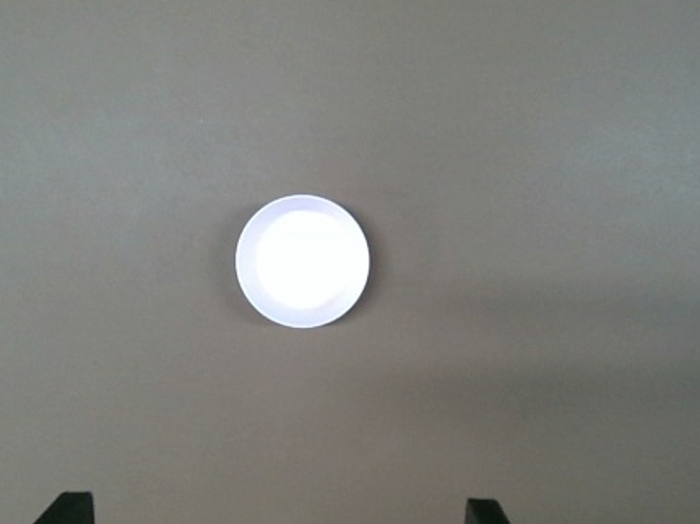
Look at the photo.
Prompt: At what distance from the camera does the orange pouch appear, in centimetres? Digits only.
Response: not found

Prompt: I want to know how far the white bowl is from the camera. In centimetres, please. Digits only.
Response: 60.3

